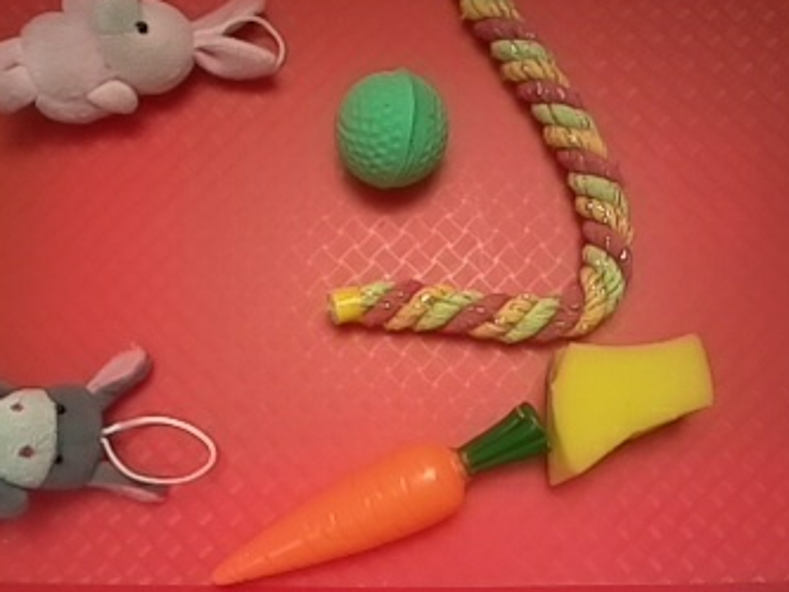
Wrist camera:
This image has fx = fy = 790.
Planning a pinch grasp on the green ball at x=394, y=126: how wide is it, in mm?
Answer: Best guess: 40 millimeters.
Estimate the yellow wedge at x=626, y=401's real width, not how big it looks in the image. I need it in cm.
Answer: About 4 centimeters.
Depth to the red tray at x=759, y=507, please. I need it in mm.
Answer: The depth is 291 millimeters.
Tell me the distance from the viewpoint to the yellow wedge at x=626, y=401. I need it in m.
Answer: About 0.27 meters.
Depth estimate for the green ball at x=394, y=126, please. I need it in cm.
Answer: Close to 28 centimeters.
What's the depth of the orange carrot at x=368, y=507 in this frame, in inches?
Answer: Approximately 11 inches.
